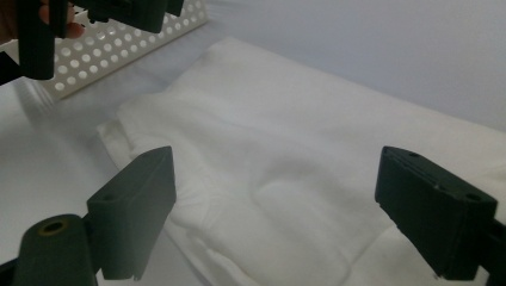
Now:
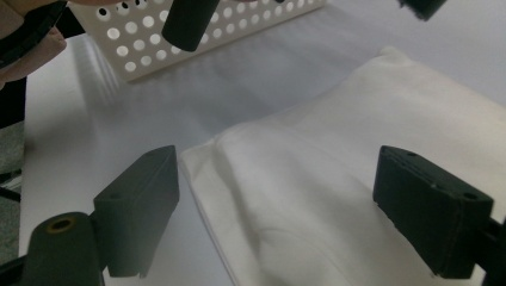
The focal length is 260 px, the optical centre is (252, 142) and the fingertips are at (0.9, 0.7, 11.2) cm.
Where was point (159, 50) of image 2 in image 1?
[80, 71]
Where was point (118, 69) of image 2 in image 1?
[50, 89]
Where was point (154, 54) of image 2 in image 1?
[77, 74]
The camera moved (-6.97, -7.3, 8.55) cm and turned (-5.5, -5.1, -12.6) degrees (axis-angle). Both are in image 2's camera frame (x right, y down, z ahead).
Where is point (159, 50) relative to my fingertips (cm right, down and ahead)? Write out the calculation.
Match in image 1: (80, 71)
Lens distortion: small
Without the rotation = (80, 71) rotated by (5.5, 5.1, 12.6) degrees = (127, 15)
Shift in y = 15 - 50 = -35 px
Pixels from centre = 15 - 142 = -127 px
Depth = (focal length * move down - pixels from centre * move ahead) / shift = (260 * (-7.3) - (-127) * 8.55) / (-35) = (-1898 - (-1085.85)) / (-35) = -812.15 / (-35) = 23.2 cm
Right of the camera = (x - centre x) * depth / focal length = (159 - 252) * 23.2 / 260 = -8.3 cm
Down from the camera = (y - centre y) * depth / focal length = (50 - 142) * 23.2 / 260 = -8.2 cm
From the fingertips = (right, down, depth) - fingertips = (-8.3, -8.2, 23.2) - (0.9, 0.7, 11.2) = (-9.2, -8.9, 12.0) cm
Between the fingers? no
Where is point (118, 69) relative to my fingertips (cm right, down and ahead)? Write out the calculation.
Match in image 1: (50, 89)
Lens distortion: small
Without the rotation = (50, 89) rotated by (5.5, 5.1, 12.6) degrees = (97, 27)
Shift in y = 27 - 69 = -42 px
Pixels from centre = 27 - 142 = -115 px
Depth = (focal length * move down - pixels from centre * move ahead) / shift = (260 * (-7.3) - (-115) * 8.55) / (-42) = (-1898 - (-983.25)) / (-42) = -914.75 / (-42) = 21.8 cm
Right of the camera = (x - centre x) * depth / focal length = (118 - 252) * 21.8 / 260 = -11.2 cm
Down from the camera = (y - centre y) * depth / focal length = (69 - 142) * 21.8 / 260 = -6.1 cm
From the fingertips = (right, down, depth) - fingertips = (-11.2, -6.1, 21.8) - (0.9, 0.7, 11.2) = (-12.1, -6.8, 10.6) cm
Between the fingers? no
